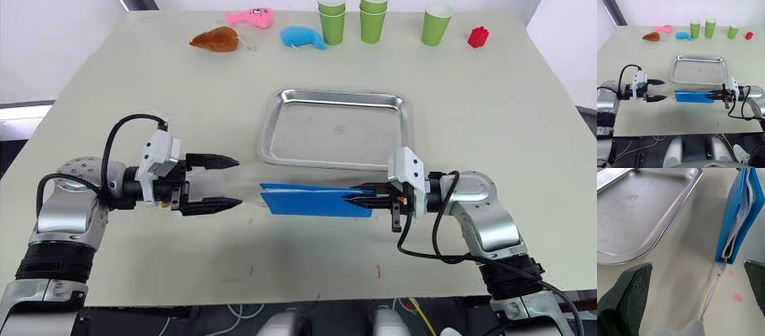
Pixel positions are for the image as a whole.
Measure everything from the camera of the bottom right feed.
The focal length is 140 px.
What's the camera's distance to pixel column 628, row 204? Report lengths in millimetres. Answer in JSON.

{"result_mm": 262}

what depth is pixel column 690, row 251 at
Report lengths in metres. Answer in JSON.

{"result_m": 0.184}

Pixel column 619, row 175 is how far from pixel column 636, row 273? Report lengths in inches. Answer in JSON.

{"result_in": 13.3}

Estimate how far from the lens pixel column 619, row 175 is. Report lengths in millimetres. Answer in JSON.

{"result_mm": 325}

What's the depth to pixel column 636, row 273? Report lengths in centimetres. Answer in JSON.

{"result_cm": 7.5}

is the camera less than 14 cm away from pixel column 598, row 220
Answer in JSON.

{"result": false}

